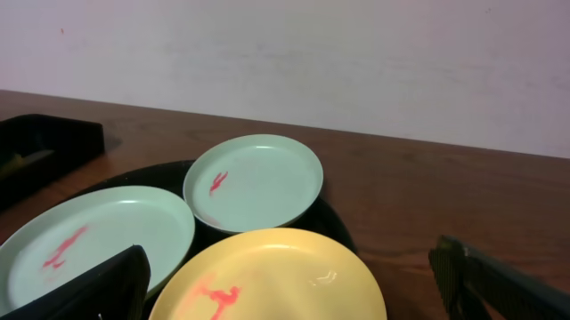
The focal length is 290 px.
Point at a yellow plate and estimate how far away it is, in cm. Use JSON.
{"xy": [273, 274], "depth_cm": 27.3}
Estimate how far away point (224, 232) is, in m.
0.319
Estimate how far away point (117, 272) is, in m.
0.079
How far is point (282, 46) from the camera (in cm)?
55.0
